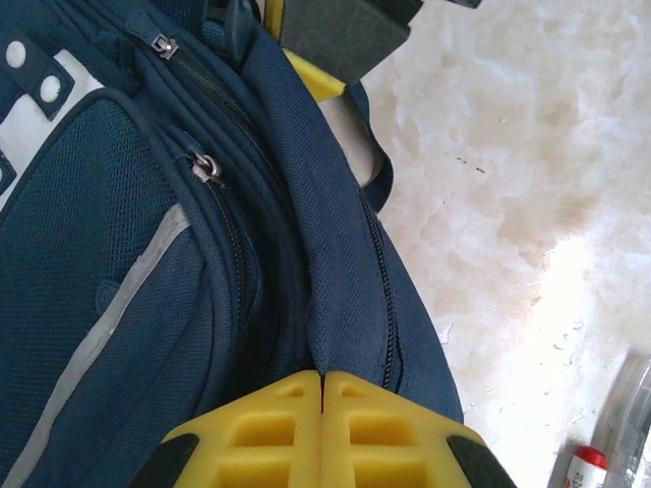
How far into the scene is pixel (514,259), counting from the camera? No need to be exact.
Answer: Maybe 26 cm.
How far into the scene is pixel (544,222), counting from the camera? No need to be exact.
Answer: Maybe 26 cm.
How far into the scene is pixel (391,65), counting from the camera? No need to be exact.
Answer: Maybe 29 cm.
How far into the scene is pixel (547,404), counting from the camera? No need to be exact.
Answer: Maybe 24 cm.
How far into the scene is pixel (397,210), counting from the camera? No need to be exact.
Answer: Maybe 27 cm.
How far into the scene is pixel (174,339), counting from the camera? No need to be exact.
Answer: Maybe 11 cm.
